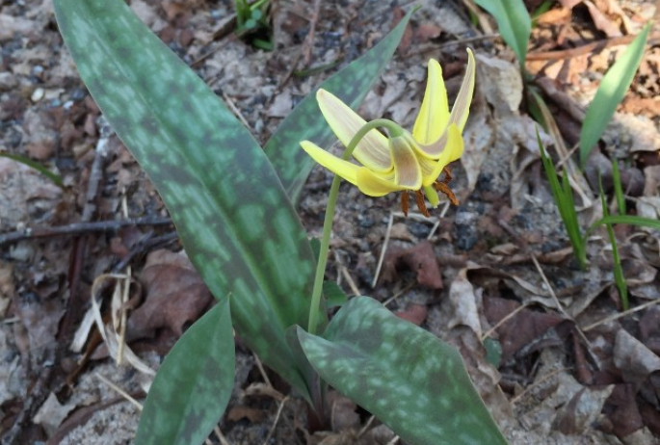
**Is the thin stick at pixel x=566, y=313 further back in the scene than the yellow trout lily flower? Return a boolean.**
True

**Is the green stem further back in the scene than the wilted brown leaf at pixel x=169, y=296? Return a boolean.**
False

**Is the small green shoot at pixel x=611, y=95 further back in the scene than the green leaf with brown spots at pixel x=314, y=119? Return a boolean.**
True

**Is the point at x=53, y=306 further back in the scene than the point at x=310, y=23? Return a boolean.**
False

**Work out how far the point at x=646, y=310 is from the camera's viewpoint. Roughly is fine.**
40 cm

**How far away does the point at x=164, y=252 sit from the point where this was shot? Roughly is fine.**
42 cm

**Between the small green shoot at pixel x=611, y=95 and the green stem at pixel x=330, y=216, what's the distance? Roughly is fine.**
19 cm

